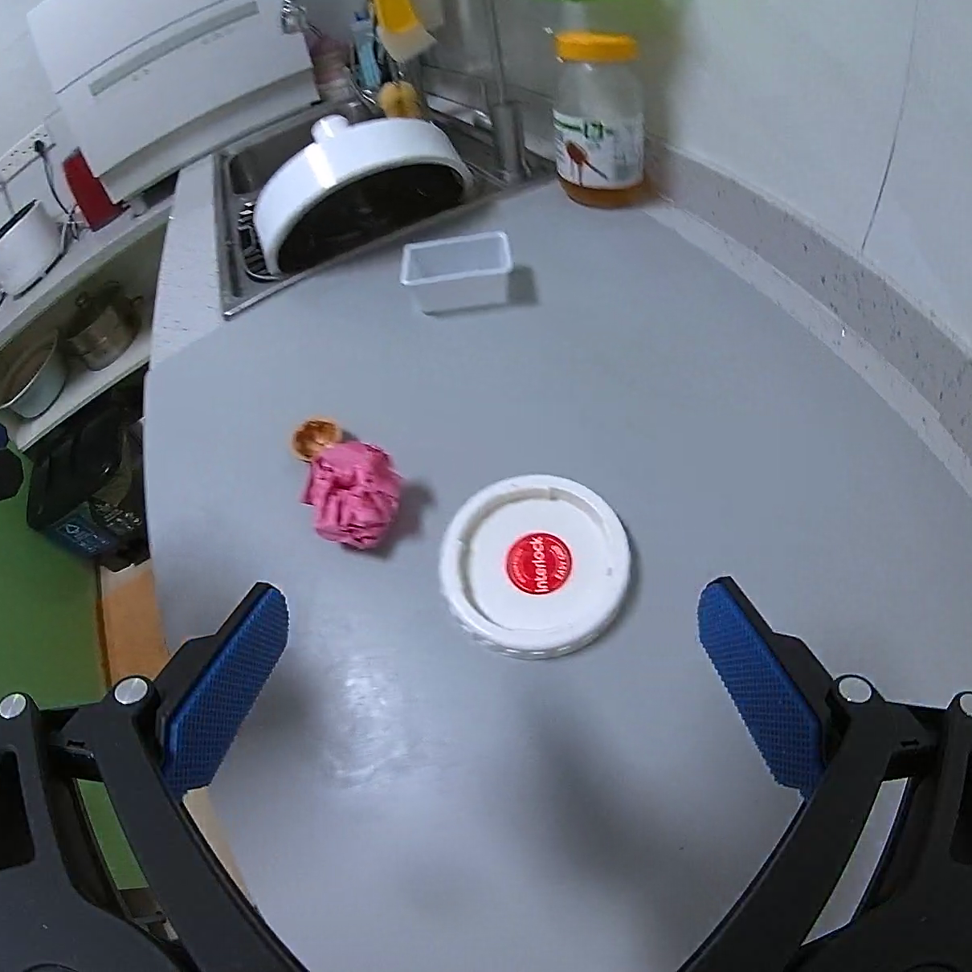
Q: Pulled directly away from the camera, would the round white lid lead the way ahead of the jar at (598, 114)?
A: no
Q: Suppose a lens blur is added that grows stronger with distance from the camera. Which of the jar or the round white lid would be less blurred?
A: the round white lid
